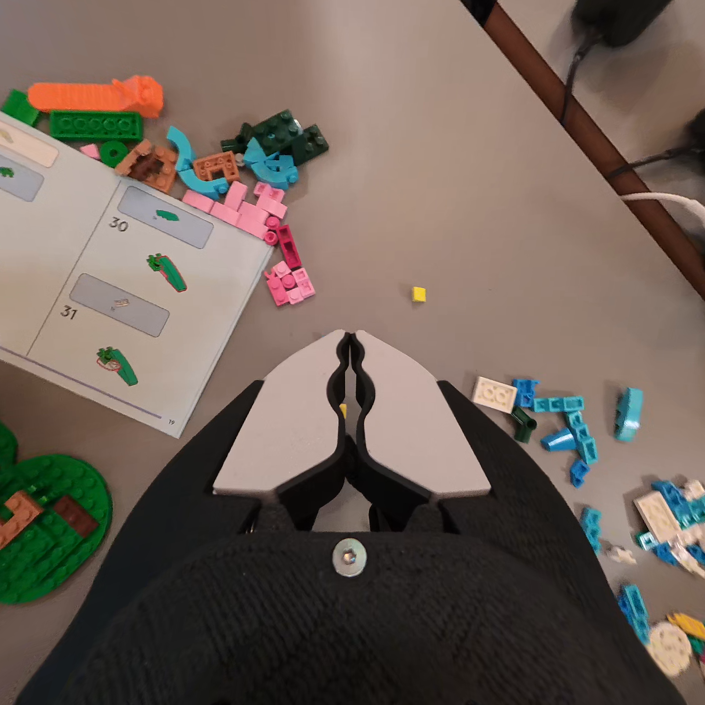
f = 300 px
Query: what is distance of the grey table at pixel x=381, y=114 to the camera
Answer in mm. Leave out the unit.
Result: 187
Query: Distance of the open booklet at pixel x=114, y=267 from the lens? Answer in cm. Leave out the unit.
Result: 17.2
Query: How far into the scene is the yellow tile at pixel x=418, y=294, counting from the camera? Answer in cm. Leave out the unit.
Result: 18.0
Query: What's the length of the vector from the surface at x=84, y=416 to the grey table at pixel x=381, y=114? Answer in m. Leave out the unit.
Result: 0.254
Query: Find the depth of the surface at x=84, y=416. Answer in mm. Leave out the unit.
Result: 168
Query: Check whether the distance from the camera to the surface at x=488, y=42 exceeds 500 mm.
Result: no
